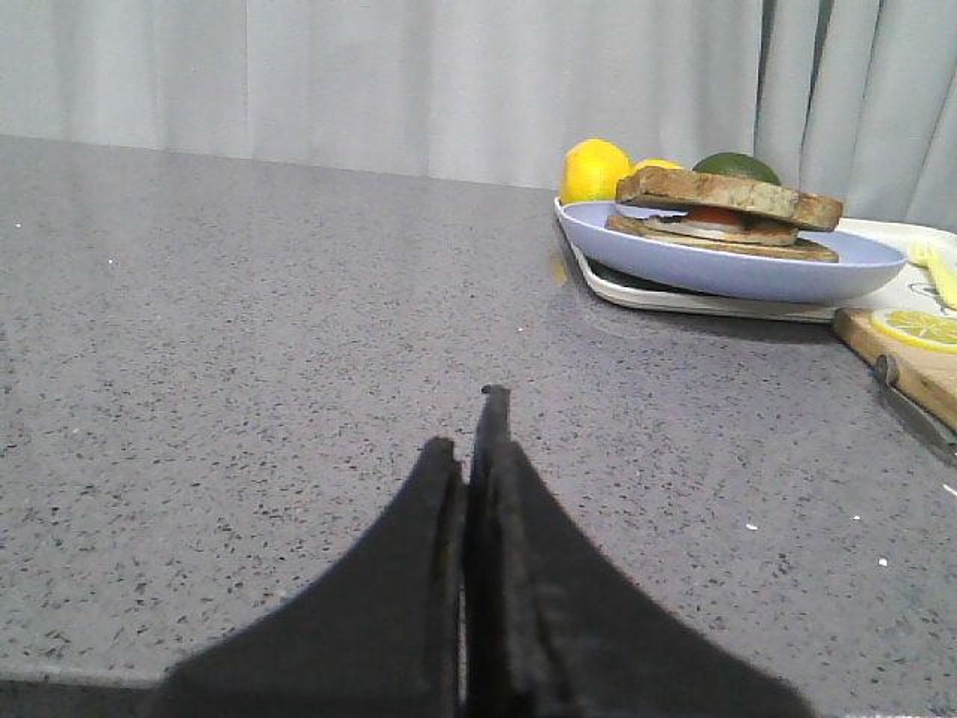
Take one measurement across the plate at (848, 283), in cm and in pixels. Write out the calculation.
True size ≈ 19.5 cm
Opposite edges: (567, 236), (893, 277)
Apparent size = √((893 − 567)² + (277 − 236)²) = 329 px
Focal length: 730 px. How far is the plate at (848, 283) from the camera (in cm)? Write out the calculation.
Depth = focal length × true size ÷ apparent size = 730 × 19.5 ÷ 329 = 43.3 cm
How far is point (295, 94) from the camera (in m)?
0.742
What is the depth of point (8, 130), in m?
0.754
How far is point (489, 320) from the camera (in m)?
0.423
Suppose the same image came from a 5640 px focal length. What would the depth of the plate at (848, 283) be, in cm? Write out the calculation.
Depth = focal length × true size ÷ apparent size = 5640 × 19.5 ÷ 329 = 334.3 cm
